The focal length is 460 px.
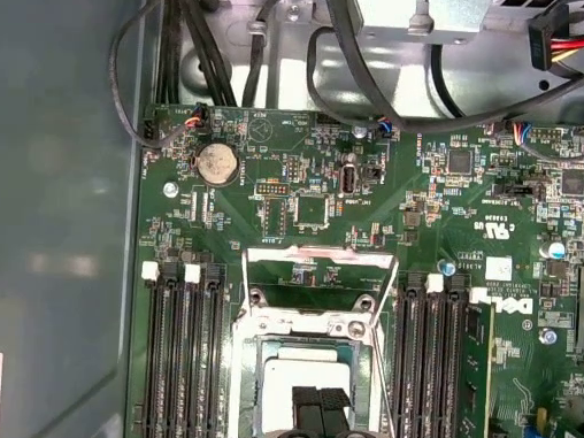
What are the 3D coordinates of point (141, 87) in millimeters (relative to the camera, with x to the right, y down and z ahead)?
(-77, -67, 229)

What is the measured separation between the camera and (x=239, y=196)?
23.2 cm

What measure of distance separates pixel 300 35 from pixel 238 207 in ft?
0.332

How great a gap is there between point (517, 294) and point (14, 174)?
22.6 centimetres

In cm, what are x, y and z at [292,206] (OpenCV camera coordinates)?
(0.0, -0.6, 23.2)

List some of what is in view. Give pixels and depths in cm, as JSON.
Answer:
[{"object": "cpu cover", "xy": [317, 254], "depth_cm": 22.9}]

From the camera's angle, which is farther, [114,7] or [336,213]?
[336,213]

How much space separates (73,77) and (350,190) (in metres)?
0.128

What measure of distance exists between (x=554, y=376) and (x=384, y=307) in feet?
0.305

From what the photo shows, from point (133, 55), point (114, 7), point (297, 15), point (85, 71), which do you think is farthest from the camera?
point (297, 15)

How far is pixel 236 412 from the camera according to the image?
0.752 ft

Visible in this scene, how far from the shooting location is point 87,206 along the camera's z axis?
18.1 centimetres

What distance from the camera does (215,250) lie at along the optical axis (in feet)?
0.761

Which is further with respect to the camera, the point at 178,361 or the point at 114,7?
the point at 178,361

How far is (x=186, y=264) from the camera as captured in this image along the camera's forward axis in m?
0.230

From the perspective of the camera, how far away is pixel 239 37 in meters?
0.252

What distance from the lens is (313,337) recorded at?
0.227 m

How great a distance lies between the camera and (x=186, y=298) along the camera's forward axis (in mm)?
227
